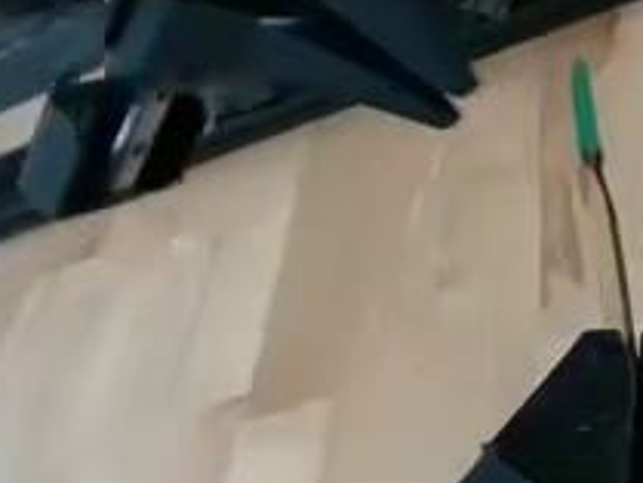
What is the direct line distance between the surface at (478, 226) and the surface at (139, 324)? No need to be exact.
19 cm
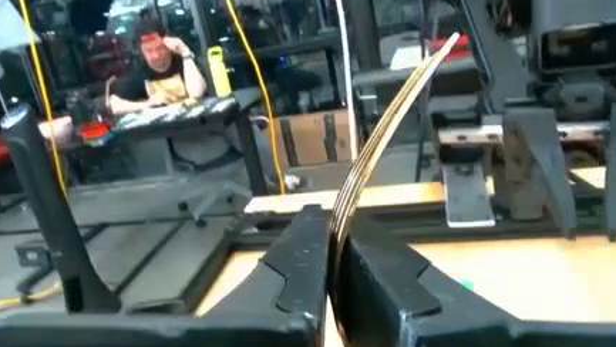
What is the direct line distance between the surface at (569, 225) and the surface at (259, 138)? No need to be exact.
241 cm
